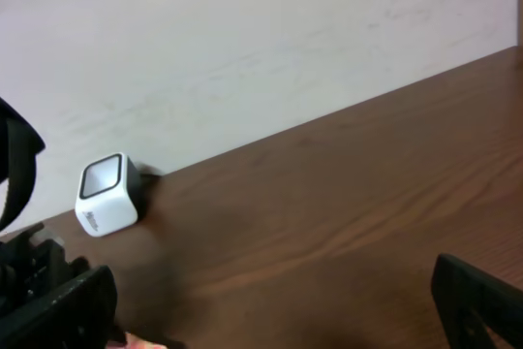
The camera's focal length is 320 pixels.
**Let me know whether the scanner @ (107, 194) exceeds 0.07 metres in width.
A) Yes
B) No**
A

**Please report the distance between the lens and the scanner @ (107, 194).
A) 0.236 metres
B) 0.479 metres**
B

